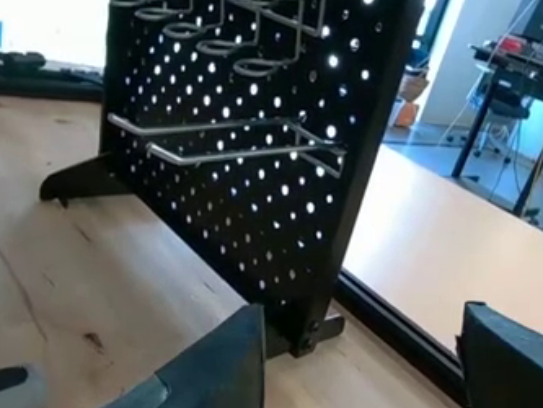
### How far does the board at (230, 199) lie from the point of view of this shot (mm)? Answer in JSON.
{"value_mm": 384}

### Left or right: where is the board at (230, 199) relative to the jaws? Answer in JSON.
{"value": "left"}

